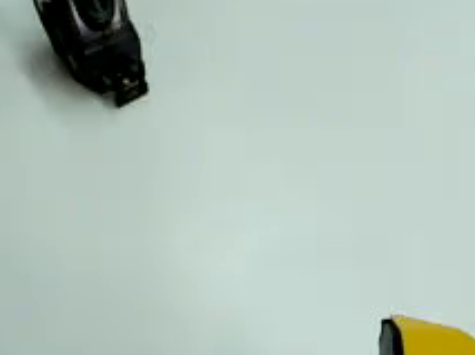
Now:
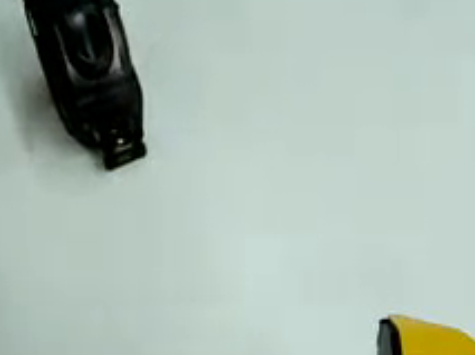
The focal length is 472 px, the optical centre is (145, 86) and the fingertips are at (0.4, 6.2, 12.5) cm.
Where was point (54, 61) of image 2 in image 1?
[61, 19]
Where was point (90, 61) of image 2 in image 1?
[97, 15]
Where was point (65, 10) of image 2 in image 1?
out of view
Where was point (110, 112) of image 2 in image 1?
[115, 59]
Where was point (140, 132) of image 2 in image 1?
[143, 73]
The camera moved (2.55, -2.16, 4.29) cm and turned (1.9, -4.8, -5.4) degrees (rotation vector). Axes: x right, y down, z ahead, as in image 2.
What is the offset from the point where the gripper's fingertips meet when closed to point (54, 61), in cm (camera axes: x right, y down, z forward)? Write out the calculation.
In image 1: (61, 19)
Lens distortion: small
Corrected for the turn = (61, 19) rotated by (-1.9, 4.8, 5.4) degrees = (107, 30)
Parallax in x = 107 − 54 = 53 px
Pixels from centre = 107 − 145 = -38 px
Depth = (focal length × move right − pixels from centre × move ahead) ÷ parallax = (472 × 2.55 − (-38) × 4.29) ÷ 53 = (1203.6 − (-163.02)) ÷ 53 = 1366.62 ÷ 53 = 25.8 cm
Right of the camera = (x − centre x) × depth ÷ focal length = (54 − 145) × 25.8 ÷ 472 = -5.0 cm
Down from the camera = (y − centre y) × depth ÷ focal length = (61 − 86) × 25.8 ÷ 472 = -1.4 cm
Offset = (right, down, depth) − fingertips = (-5.0, -1.4, 25.8) − (0.4, 6.2, 12.5) = (-5.4, -7.6, 13.3) cm
Between the fingers? no
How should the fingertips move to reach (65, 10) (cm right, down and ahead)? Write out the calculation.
In image 1: out of view, so can't triangulate
Depth ≈ 23.9 cm
Right of the camera ≈ -4.1 cm
Down from the camera ≈ -4.0 cm
Offset = (right, down, depth) − fingertips = (-4.1, -4.0, 23.9) − (0.4, 6.2, 12.5) = (-4.5, -10.2, 11.4) cm
Between the fingers? no
